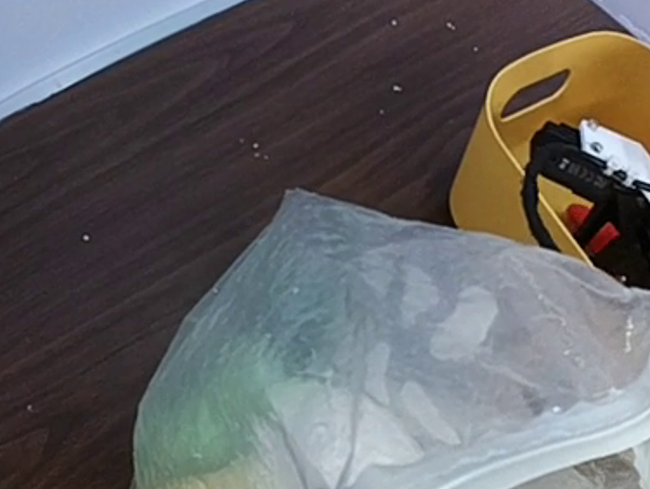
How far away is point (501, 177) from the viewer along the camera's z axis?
13.25 inches

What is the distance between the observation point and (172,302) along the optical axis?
37.1cm

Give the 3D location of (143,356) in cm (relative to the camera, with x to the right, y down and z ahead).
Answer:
(-11.5, 7.1, 35.2)

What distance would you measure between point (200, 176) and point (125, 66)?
129 millimetres

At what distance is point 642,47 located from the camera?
39.5cm

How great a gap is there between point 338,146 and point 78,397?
26.2 centimetres

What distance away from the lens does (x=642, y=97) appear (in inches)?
16.59

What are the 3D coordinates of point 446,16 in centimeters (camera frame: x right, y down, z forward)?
(12.0, -22.5, 53.9)

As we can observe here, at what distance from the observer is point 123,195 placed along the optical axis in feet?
1.31

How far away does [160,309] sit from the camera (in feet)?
1.21

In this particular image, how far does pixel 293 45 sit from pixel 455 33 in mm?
161

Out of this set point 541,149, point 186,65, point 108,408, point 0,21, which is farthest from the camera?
point 186,65

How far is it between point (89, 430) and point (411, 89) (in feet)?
1.20

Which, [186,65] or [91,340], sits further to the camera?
[186,65]

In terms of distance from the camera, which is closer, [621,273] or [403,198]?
[621,273]

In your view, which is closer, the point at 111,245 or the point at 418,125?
the point at 111,245

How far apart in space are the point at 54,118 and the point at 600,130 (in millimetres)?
394

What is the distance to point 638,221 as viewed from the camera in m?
0.31

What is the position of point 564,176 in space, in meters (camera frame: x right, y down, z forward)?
(0.137, -0.038, 0.312)

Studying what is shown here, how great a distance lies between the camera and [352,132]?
0.45m

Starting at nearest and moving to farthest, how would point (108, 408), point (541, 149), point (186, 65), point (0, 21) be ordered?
1. point (541, 149)
2. point (108, 408)
3. point (0, 21)
4. point (186, 65)

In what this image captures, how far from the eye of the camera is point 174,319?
1.201 feet

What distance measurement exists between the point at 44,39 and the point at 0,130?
3.27 inches
